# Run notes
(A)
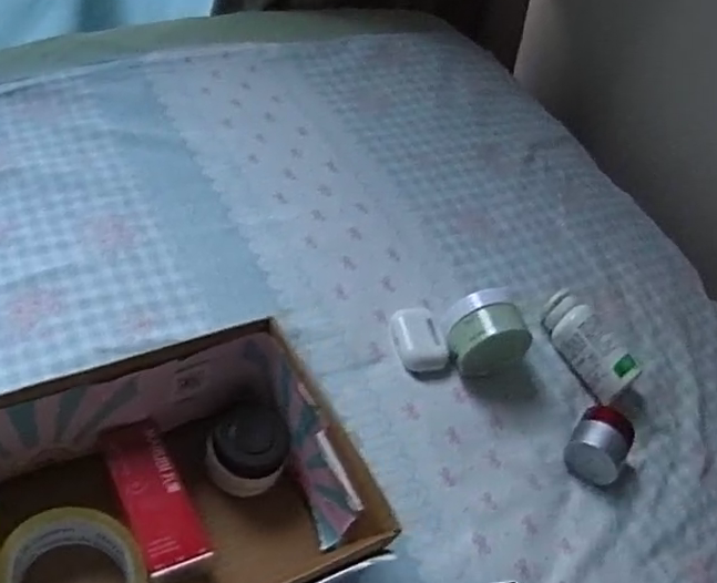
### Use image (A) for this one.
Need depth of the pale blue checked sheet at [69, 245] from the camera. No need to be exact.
0.57m

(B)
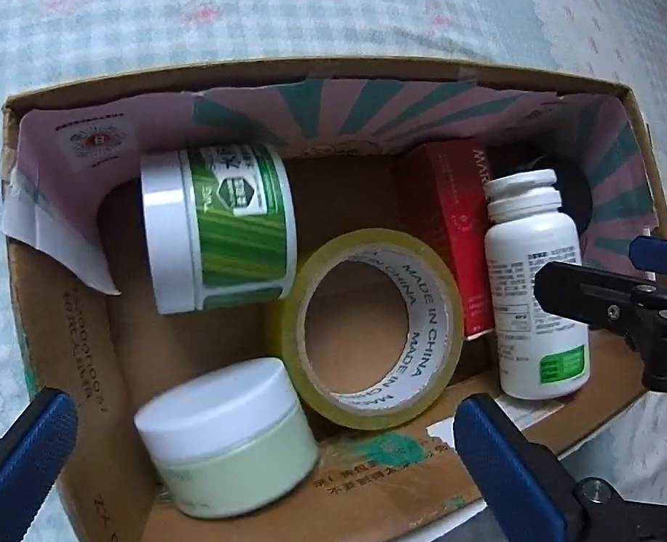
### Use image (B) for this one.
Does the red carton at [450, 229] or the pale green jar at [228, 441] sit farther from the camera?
the red carton

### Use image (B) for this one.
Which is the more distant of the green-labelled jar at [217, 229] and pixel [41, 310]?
the green-labelled jar at [217, 229]

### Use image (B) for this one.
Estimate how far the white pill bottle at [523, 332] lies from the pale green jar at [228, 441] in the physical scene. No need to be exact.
0.14m

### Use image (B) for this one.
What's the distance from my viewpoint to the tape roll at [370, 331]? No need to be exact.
0.25m

